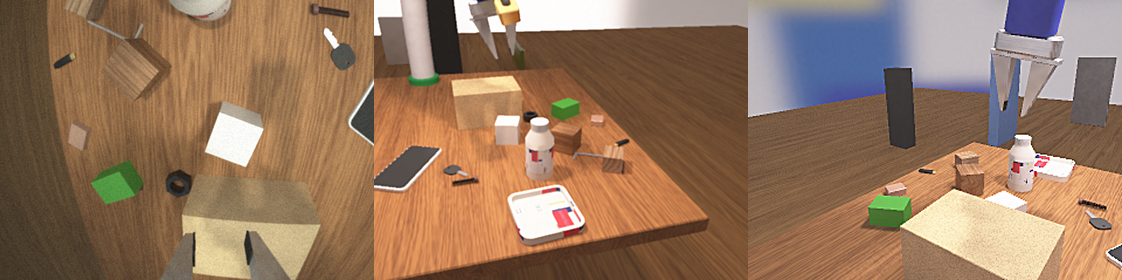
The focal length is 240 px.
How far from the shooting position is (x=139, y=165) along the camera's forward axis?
13.18 inches

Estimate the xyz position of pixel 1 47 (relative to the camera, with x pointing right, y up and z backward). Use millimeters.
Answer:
(-1065, 526, -1004)

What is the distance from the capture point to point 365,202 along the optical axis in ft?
0.914

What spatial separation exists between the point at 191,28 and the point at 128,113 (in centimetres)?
13.4

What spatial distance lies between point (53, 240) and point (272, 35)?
2.090m

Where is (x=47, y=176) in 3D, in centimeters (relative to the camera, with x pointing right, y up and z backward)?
(-86.9, -23.0, -130.1)

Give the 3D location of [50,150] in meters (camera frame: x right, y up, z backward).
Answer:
(-0.773, -0.060, -1.200)

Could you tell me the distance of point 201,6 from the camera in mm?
161

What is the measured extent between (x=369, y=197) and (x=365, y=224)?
0.060 m

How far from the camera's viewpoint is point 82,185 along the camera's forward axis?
0.383 m

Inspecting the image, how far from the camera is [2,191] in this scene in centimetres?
157.5

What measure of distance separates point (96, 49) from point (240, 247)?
29.9 cm

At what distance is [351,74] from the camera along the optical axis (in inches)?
8.67

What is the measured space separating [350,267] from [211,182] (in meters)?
0.345

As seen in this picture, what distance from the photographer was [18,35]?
3.120 feet

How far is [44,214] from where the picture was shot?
1498 mm

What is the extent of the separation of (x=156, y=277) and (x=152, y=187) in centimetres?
25.0

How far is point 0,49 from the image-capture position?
1.011 meters
